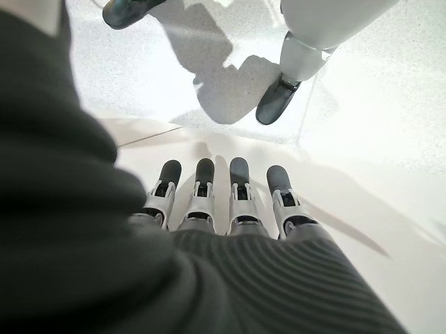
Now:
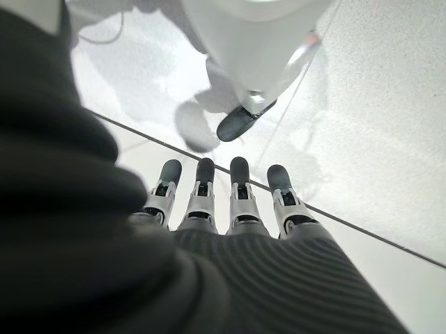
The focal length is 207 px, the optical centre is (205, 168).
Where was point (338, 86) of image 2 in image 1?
[368, 29]
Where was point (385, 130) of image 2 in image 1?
[427, 64]
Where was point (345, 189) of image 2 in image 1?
[401, 137]
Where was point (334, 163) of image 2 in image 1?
[384, 111]
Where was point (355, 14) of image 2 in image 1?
out of view
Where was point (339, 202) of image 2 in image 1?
[398, 152]
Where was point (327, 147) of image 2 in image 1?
[372, 96]
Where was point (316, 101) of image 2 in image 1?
[349, 50]
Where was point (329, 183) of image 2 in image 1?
[382, 134]
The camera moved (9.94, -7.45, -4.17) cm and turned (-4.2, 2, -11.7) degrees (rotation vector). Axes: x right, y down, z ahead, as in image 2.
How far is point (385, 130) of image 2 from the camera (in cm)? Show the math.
In image 1: (427, 64)
Lens distortion: too large to triangulate
Depth ≈ 51.4 cm
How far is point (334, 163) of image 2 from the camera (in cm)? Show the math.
In image 1: (384, 111)
Lens distortion: small
Corrected for the turn = (384, 111) rotated by (4.2, -2, 11.7) degrees = (384, 133)
Disparity in x = 384 - 334 = 50 px
Pixels from centre = 384 - 205 = 179 px
Depth = (focal length * move right - pixels from centre * move ahead) / disparity = (207 * 9.94 - 179 * (-4.17)) / 50 = (2057.58 - (-746.43)) / 50 = 2804.01 / 50 = 56.1 cm
